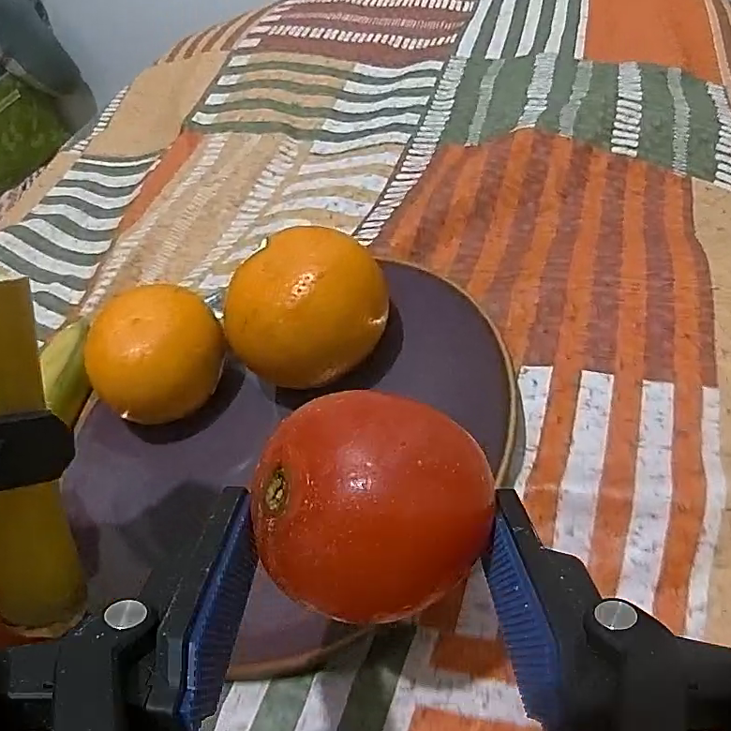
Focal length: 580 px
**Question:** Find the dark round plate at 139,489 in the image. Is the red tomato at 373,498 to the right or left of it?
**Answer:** Right

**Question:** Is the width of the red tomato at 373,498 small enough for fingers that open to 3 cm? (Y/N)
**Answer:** N

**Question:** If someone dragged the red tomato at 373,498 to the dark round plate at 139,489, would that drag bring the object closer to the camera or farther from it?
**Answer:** Farther

